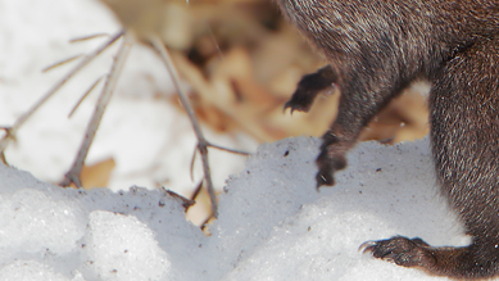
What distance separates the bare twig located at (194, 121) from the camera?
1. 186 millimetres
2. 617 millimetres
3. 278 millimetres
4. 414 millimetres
4
